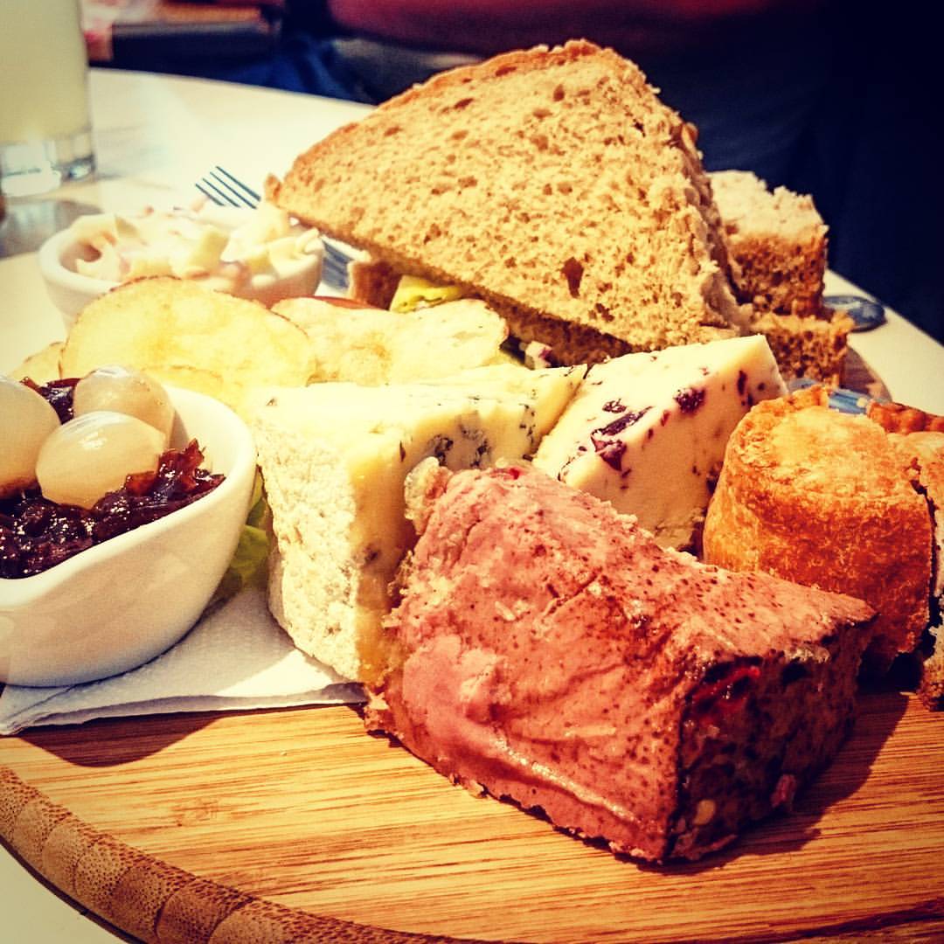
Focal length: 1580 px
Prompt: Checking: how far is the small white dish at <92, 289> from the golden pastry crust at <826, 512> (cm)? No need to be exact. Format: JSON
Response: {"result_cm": 21}

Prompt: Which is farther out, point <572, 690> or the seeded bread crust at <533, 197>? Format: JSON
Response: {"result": "seeded bread crust at <533, 197>"}

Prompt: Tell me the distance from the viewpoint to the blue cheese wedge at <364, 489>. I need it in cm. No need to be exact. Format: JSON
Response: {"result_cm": 30}

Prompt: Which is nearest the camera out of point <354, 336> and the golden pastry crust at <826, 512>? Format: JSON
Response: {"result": "golden pastry crust at <826, 512>"}

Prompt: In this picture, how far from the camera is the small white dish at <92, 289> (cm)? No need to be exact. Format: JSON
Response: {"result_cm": 42}

